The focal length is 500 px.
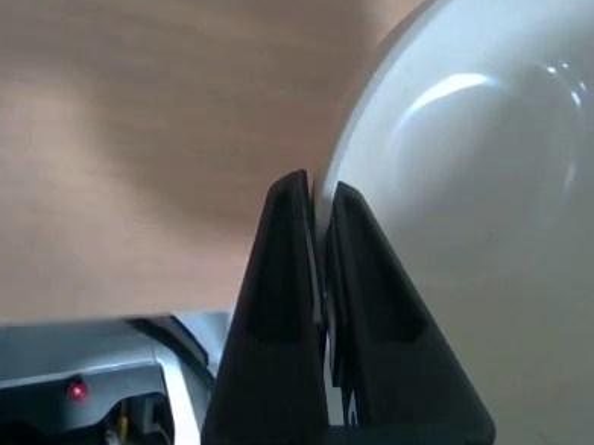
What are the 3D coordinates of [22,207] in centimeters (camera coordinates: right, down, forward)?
(-7.2, -0.4, 12.7)

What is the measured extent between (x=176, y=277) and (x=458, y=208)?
0.317 feet

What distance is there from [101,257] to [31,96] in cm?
4.8

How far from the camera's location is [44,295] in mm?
134

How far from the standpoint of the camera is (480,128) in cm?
16.2

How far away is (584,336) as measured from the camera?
7.01 inches

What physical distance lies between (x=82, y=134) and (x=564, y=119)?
0.497ft

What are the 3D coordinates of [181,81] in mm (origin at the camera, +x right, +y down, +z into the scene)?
(-35, -43, 149)

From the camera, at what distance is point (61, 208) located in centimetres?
13.3

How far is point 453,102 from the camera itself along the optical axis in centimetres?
15.5

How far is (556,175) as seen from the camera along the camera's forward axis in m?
0.175

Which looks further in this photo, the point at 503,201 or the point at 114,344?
the point at 114,344

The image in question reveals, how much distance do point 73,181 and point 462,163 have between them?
12.0 centimetres

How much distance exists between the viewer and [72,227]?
0.444 feet

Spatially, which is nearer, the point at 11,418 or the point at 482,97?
the point at 482,97

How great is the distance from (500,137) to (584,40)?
3.6 centimetres

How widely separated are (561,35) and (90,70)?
134 mm

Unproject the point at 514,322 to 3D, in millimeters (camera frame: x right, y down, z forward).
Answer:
(76, 35, 175)

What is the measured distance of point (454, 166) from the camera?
0.165m

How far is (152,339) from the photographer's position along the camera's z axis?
0.702 metres
